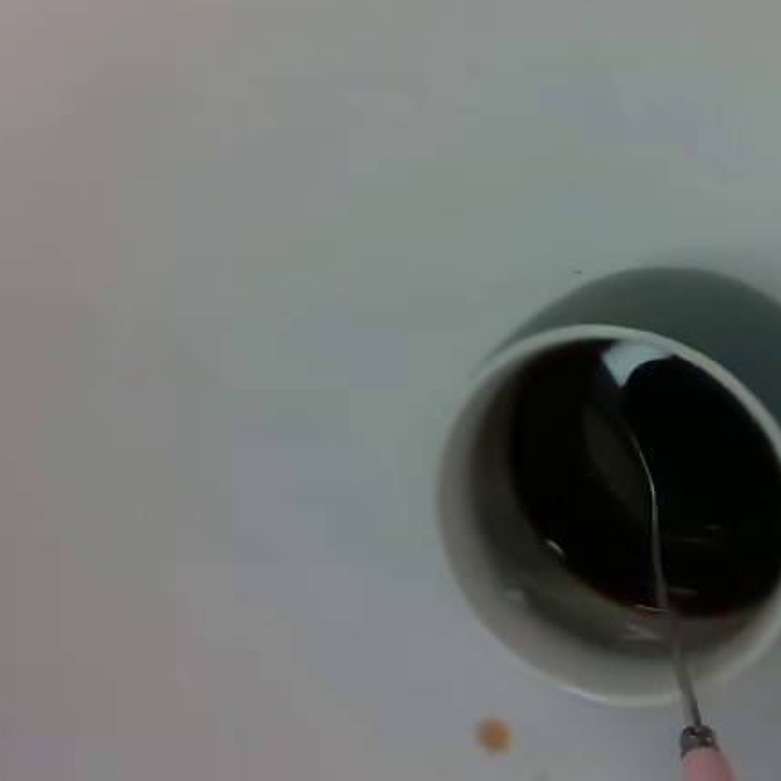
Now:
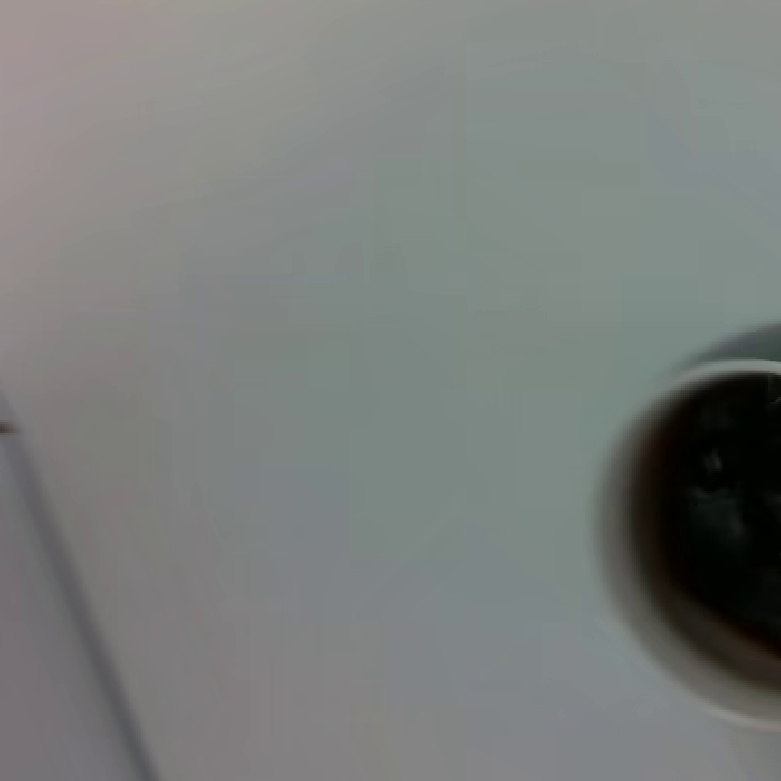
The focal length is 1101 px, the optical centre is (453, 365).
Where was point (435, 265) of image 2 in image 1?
[163, 199]
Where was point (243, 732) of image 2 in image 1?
[7, 722]
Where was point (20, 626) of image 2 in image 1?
out of view
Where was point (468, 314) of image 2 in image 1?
[205, 251]
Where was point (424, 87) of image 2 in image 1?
[129, 0]
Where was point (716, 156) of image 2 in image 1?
[449, 67]
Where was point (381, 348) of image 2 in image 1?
[113, 295]
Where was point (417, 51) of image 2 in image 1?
out of view
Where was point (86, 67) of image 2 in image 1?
out of view
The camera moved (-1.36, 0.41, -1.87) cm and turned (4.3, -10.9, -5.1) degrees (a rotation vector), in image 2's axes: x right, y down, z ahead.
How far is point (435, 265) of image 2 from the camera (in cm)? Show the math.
Same point in image 1: (163, 199)
Lens distortion: small
With the camera's turn undone = (163, 199) rotated by (-4.3, 10.9, 5.1) degrees = (392, 272)
Shift in x = 392 - 435 = -43 px
Pixels from centre = 392 - 453 = -61 px
Depth = (focal length * move right - pixels from centre * move ahead) / shift = (1101 * (-1.36) - (-61) * (-1.87)) / (-43) = (-1497.36 - 114.07) / (-43) = -1611.43 / (-43) = 37.5 cm
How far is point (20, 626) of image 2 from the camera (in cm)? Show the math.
Same point in image 1: out of view, so can't triangulate
Depth by eye: about 43.8 cm
